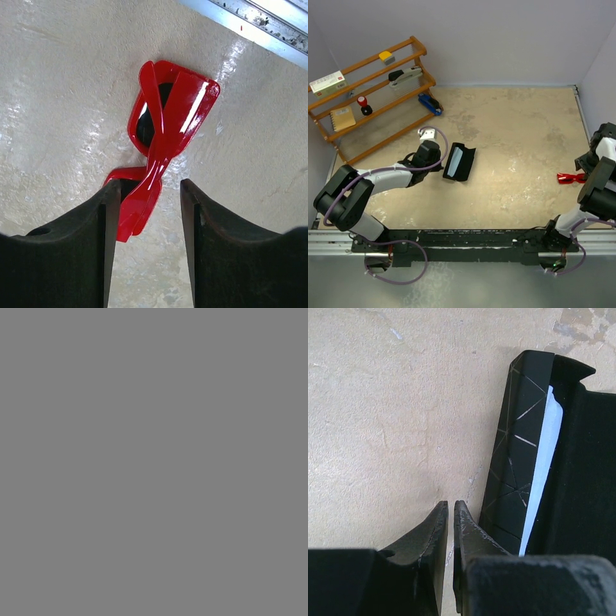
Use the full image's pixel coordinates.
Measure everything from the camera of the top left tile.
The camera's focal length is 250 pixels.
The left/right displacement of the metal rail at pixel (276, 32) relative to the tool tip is 8.3 cm to the right.
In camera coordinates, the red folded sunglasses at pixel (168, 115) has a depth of 14.5 cm.
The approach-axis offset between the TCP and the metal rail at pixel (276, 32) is 8.6 cm.
